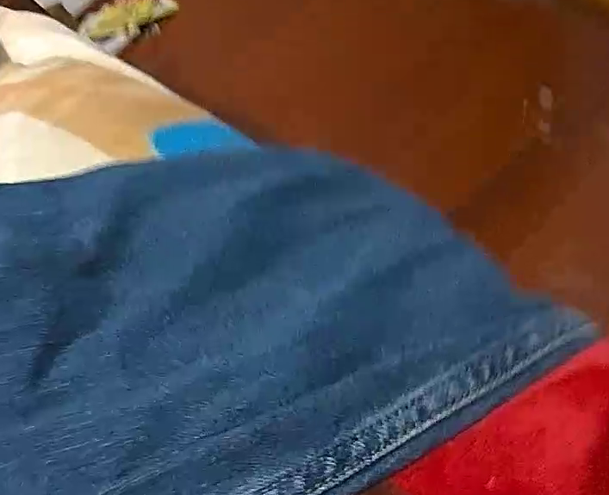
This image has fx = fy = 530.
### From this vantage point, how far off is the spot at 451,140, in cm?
roughly 88.1 cm

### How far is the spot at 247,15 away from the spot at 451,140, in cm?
roughly 63.5 cm

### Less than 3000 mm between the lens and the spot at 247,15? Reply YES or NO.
YES

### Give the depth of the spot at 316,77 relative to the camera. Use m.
roughly 1.044 m

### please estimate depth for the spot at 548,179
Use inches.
roughly 31.2 in

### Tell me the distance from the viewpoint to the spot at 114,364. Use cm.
roughly 17.2 cm

